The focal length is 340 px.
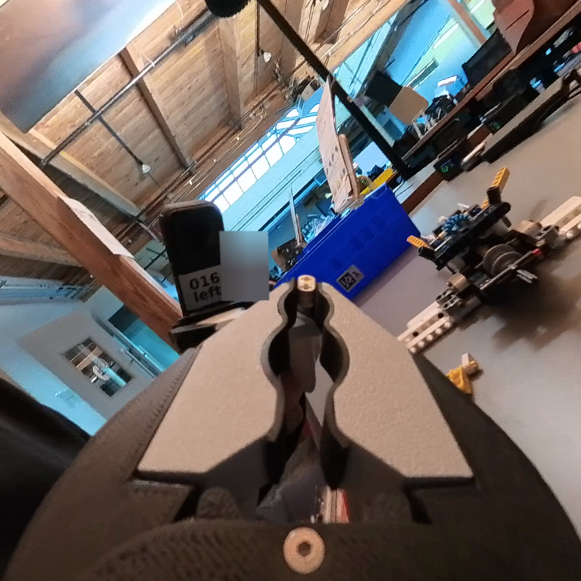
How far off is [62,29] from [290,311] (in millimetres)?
2794

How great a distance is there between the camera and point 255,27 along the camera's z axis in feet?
16.197

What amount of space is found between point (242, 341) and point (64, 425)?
33.0 cm

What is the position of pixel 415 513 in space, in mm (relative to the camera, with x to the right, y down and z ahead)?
(22, 39, 57)

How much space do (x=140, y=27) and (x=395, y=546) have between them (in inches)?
111.18

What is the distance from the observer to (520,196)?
14.19 inches

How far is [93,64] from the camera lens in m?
2.162

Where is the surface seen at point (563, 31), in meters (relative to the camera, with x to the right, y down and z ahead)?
(1.344, -1.256, 1.724)

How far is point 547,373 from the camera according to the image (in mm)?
151

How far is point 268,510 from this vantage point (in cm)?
22.1

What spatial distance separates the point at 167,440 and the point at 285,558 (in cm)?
3.4

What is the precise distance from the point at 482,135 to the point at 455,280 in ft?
2.725

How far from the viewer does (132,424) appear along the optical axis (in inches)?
2.88

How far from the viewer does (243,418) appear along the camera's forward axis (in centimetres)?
7.3

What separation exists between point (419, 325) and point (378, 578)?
0.246 m

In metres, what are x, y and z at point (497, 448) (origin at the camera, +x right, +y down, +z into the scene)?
(0.041, 0.032, 0.065)

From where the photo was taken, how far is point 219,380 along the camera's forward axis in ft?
0.275

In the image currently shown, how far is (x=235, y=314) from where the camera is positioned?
0.210m
